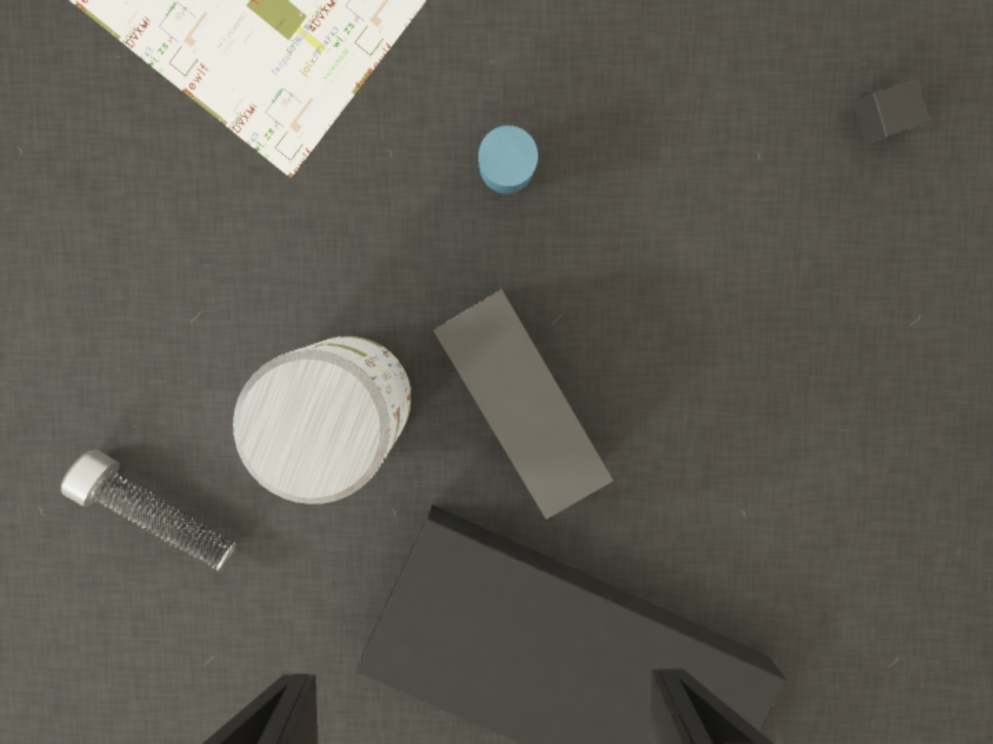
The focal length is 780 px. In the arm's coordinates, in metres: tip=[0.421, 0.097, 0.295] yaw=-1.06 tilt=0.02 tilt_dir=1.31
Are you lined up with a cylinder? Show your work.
Cylinder: at (508, 159)
Where the gripper would land: (488, 420)
Gap right in the picture ≈ 0.013 m
Gap up in the picture ≈ 0.143 m
Picture right, in the arm's axes = (cos(yaw), sin(yaw)) = (cos(-1.06), sin(-1.06)) = (0.489, -0.872)
Picture up, in the arm's axes = (-sin(yaw), cos(yaw)) = (0.872, 0.489)
Move = gap right × picture right + gap up × picture up = 0.013 × (0.489, -0.872) + 0.143 × (0.872, 0.489) = (0.131, 0.059) m
Goal = tip + move = (0.421, 0.097) + (0.131, 0.059) = (0.552, 0.156) m
Length of the move = √(0.131² + 0.059²) = 0.144 m
Lined up (within 0.02 m)? 0.144 ≥ 0.02, so no
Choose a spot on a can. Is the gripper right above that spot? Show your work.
Can: at (322, 418)
Where the gripper would land: (488, 420)
Gap right in the picture ≈ -0.077 m
Gap up in the picture ≈ 0.013 m
Picture right, in the arm's axes = (cos(yaw), sin(yaw)) = (cos(-1.06), sin(-1.06)) = (0.489, -0.872)
Picture up, in the arm's axes = (-sin(yaw), cos(yaw)) = (0.872, 0.489)
Move = gap right × picture right + gap up × picture up = -0.077 × (0.489, -0.872) + 0.013 × (0.872, 0.489) = (-0.026, 0.074) m
Goal = tip + move = (0.421, 0.097) + (-0.026, 0.074) = (0.395, 0.171) m
Length of the move = √((-0.026)² + 0.074²) = 0.078 m
Lined up (within 0.02 m)? 0.078 ≥ 0.02, so no
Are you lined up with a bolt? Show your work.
Bolt: at (142, 507)
Where the gripper would land: (488, 420)
Gap right in the picture ≈ -0.204 m
Gap up in the picture ≈ -0.054 m
Picture right, in the arm's axes = (cos(yaw), sin(yaw)) = (cos(-1.06), sin(-1.06)) = (0.489, -0.872)
Picture up, in the arm's axes = (-sin(yaw), cos(yaw)) = (0.872, 0.489)
Move = gap right × picture right + gap up × picture up = -0.204 × (0.489, -0.872) + (-0.054) × (0.872, 0.489) = (-0.147, 0.151) m
Goal = tip + move = (0.421, 0.097) + (-0.147, 0.151) = (0.274, 0.248) m
Length of the move = √((-0.147)² + 0.151²) = 0.211 m
Lined up (within 0.02 m)? 0.211 ≥ 0.02, so no
